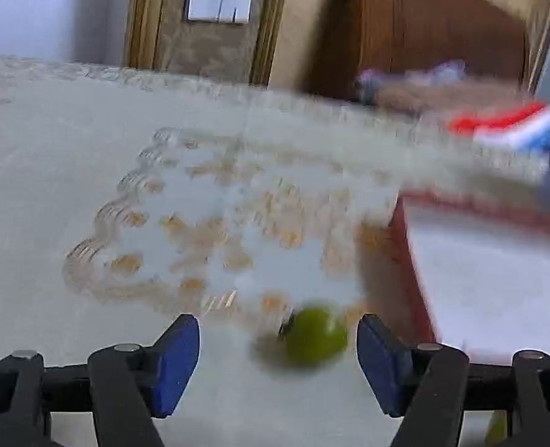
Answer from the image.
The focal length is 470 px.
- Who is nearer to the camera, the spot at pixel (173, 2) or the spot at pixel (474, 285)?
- The spot at pixel (474, 285)
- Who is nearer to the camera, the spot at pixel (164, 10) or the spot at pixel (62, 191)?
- The spot at pixel (62, 191)
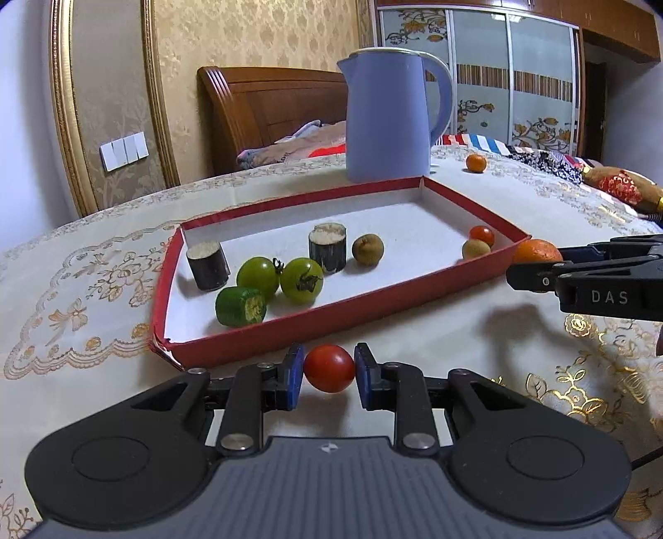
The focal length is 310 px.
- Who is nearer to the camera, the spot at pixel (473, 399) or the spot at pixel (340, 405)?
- The spot at pixel (473, 399)
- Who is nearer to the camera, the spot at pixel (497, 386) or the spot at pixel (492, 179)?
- The spot at pixel (497, 386)
